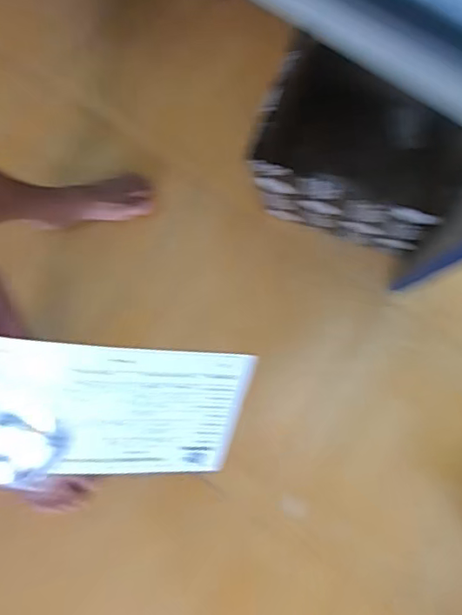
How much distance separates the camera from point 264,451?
0.975m

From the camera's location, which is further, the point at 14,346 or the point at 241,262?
the point at 241,262

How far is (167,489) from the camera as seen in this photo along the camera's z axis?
0.966 metres

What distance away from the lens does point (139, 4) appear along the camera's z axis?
0.961 m

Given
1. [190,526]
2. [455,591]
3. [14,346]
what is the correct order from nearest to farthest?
[14,346]
[455,591]
[190,526]

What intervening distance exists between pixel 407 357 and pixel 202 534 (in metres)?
0.416

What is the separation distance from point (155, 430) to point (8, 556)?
0.676 meters

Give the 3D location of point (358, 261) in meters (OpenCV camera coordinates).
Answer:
(0.234, -0.087, 0.928)

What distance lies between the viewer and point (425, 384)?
918 mm

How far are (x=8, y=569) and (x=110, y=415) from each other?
0.692 m

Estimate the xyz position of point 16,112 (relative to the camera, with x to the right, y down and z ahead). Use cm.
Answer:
(-39.5, -36.9, 97.3)

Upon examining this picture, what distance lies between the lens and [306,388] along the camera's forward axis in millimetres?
979

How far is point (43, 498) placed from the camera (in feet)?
3.185

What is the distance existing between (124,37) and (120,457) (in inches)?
34.29

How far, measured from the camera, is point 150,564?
96.5 cm

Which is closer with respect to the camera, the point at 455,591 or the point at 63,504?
the point at 455,591

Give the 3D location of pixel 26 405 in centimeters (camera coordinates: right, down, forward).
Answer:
(-11.6, 4.8, 36.8)

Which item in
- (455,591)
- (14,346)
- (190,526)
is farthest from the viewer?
(190,526)

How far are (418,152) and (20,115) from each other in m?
0.741

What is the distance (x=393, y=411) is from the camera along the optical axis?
93.5 cm

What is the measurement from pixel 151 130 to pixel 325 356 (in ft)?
1.748

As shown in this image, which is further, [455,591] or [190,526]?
[190,526]

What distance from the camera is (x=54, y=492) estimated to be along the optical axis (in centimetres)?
96.5
